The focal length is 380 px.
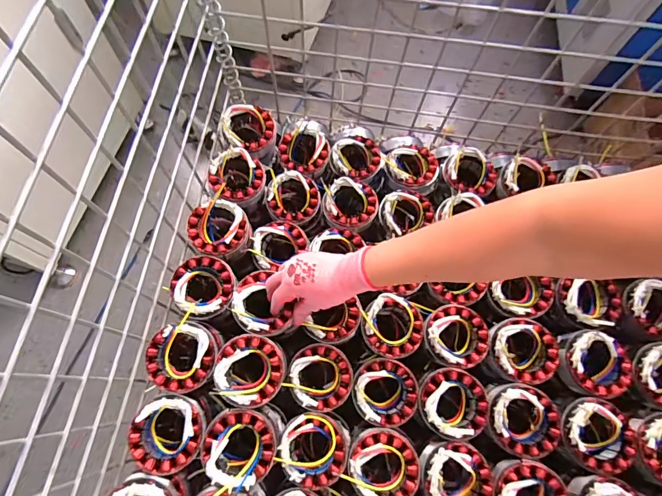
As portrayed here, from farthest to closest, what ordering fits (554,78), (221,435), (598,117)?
(598,117)
(554,78)
(221,435)

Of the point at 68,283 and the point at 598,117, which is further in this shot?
the point at 68,283

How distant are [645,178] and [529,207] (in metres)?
0.071

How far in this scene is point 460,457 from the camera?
48.9 cm

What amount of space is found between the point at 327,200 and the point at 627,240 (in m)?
0.407

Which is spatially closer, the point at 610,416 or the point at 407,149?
the point at 610,416

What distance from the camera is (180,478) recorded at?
46.1cm

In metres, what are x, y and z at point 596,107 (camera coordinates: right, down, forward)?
(0.395, -0.210, 0.602)

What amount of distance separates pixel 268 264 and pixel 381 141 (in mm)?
328

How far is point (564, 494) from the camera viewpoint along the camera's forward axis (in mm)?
486

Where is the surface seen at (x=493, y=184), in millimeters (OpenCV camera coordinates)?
(263, -104, 645)

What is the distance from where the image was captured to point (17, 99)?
1100mm

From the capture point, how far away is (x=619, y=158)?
703 millimetres

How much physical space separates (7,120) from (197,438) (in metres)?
1.257

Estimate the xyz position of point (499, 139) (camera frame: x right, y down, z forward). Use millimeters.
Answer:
(292, -190, 692)

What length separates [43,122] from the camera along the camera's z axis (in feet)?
3.877

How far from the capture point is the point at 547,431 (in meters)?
0.508

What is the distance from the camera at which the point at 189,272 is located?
20.34 inches

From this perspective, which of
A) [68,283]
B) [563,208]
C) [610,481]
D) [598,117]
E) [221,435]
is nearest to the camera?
[563,208]

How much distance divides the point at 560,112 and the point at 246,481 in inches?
26.94

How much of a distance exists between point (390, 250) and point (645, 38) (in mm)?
417

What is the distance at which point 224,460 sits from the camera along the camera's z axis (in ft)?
1.552

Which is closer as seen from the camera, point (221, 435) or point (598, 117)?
point (221, 435)
